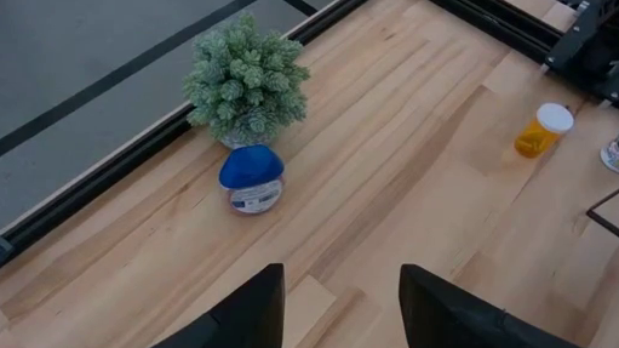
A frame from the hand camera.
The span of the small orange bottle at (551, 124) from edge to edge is 4.0 centimeters.
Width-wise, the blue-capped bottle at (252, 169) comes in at 6.7 centimeters.
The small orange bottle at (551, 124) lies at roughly 50.2 centimeters from the camera.
